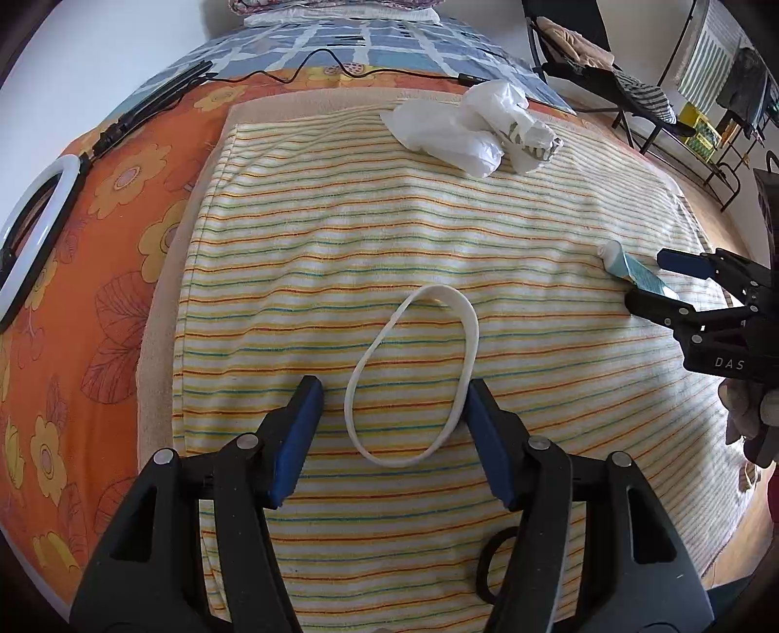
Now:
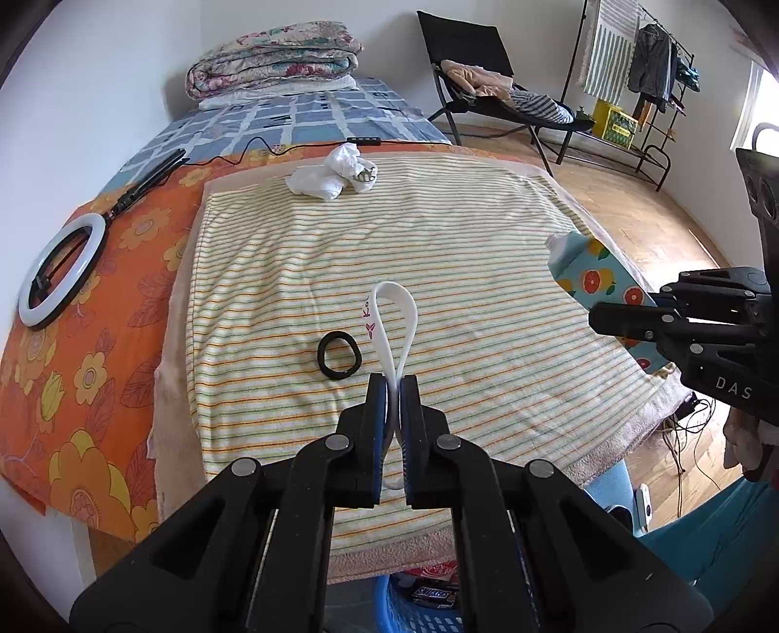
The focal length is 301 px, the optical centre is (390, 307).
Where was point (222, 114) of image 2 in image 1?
[272, 31]
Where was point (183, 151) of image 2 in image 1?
[209, 64]
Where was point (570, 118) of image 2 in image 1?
[674, 119]
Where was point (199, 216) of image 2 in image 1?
[210, 166]
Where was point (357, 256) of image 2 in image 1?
[545, 331]
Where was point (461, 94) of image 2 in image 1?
[566, 59]
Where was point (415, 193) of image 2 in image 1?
[592, 196]
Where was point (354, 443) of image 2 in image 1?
on the gripper
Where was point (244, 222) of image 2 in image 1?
[296, 193]
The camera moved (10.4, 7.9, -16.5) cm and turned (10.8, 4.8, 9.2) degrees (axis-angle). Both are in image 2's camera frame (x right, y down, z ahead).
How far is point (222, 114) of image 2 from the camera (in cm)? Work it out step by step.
Match in image 1: (272, 31)
Lens distortion: too large to triangulate
Depth by eye ≈ 79.7 cm
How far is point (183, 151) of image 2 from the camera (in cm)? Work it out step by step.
Match in image 1: (209, 64)
Lens distortion: too large to triangulate
Depth by eye ≈ 45.5 cm
